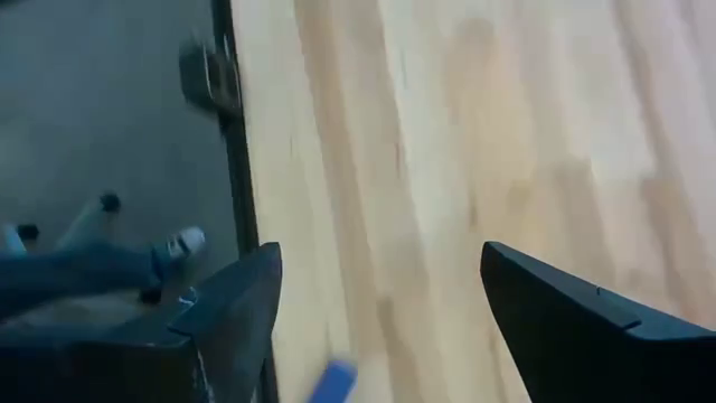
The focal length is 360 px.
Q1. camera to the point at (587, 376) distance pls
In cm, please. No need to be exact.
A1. 7

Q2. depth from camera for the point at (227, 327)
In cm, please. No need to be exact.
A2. 7

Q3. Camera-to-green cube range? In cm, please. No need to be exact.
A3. no green cube in this image

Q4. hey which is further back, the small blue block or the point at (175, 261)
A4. point at (175, 261)

